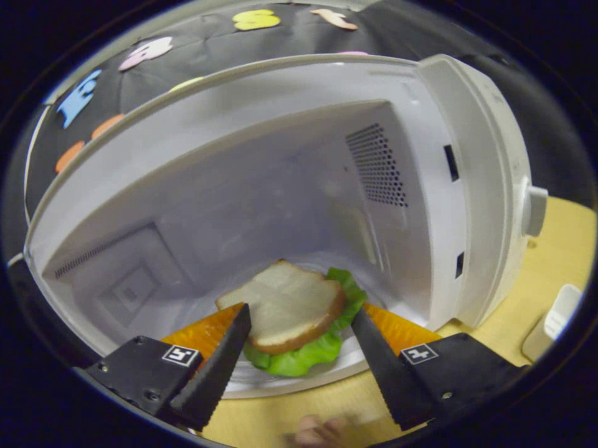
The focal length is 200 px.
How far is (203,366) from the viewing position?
0.190ft

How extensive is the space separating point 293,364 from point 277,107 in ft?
0.539

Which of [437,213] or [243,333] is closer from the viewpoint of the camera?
[437,213]

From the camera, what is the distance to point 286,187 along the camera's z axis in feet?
1.007

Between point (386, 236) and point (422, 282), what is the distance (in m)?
0.050

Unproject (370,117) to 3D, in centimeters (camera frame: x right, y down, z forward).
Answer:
(4.1, -7.0, 9.5)

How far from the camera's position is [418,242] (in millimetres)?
110

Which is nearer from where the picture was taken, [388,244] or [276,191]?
[388,244]

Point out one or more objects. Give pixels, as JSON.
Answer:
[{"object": "glass turntable", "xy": [344, 366]}]

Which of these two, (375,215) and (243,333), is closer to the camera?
(243,333)

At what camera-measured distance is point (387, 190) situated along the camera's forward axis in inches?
4.77

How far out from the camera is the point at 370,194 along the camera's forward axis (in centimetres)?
14.5

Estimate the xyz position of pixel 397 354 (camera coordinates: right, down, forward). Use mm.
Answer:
(46, 68, 65)

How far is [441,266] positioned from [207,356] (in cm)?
14.5

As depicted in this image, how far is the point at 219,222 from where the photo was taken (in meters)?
0.295

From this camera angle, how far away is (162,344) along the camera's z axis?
61 millimetres

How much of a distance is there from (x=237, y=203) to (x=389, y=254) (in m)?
0.230

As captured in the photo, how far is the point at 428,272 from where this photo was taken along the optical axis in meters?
0.108
